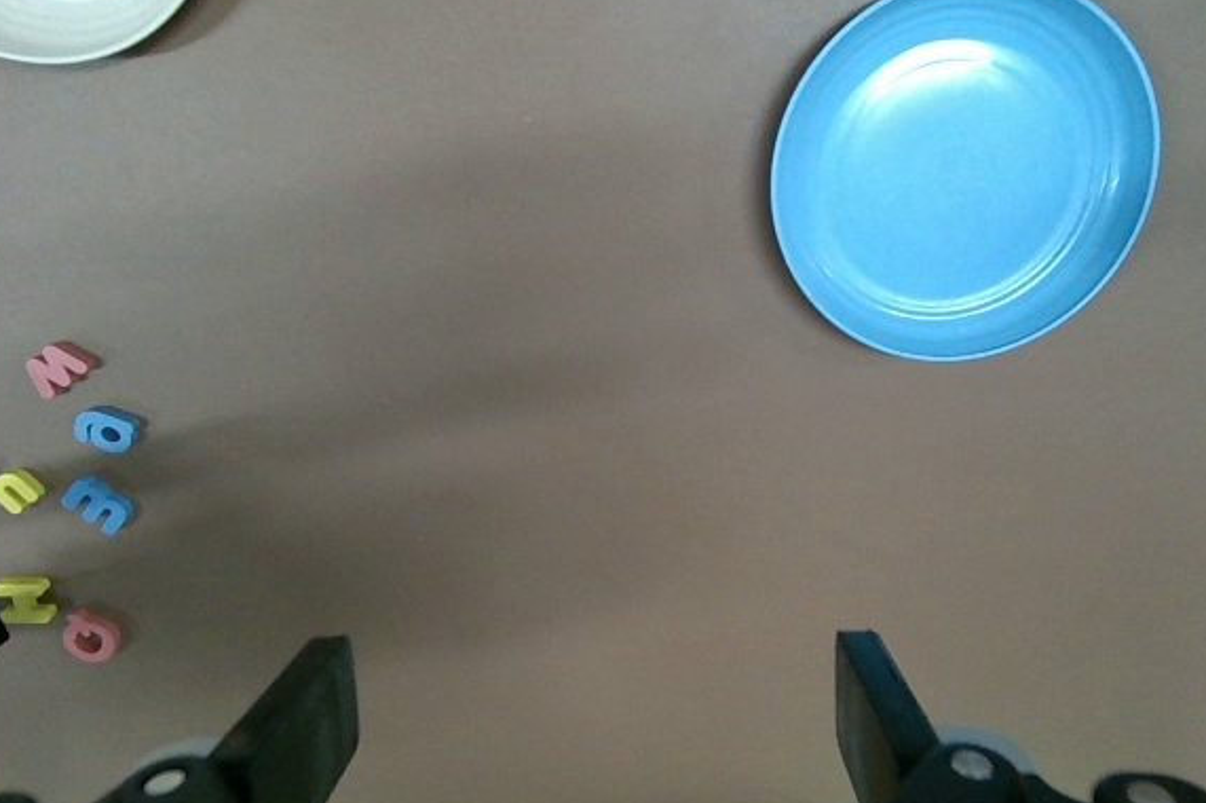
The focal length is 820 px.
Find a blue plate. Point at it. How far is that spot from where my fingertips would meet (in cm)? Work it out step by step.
Where the fingertips would meet: pixel (597, 645), depth: about 16.4 cm
Blue plate: pixel (968, 148), depth: about 43.1 cm
Ahead = object depth - fingertip depth = 43.1 - 16.4 = 26.7 cm
Right of the fingertips: about 17.9 cm
Down from the fingertips: about -16.5 cm
Distance = sqrt(ahead^2 + right^2 + down^2) = sqrt(26.7^2 + 17.9^2 + (-16.5)^2) = 36.1 cm
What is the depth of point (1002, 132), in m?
0.43
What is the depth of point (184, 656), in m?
0.54
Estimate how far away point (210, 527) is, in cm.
50.9
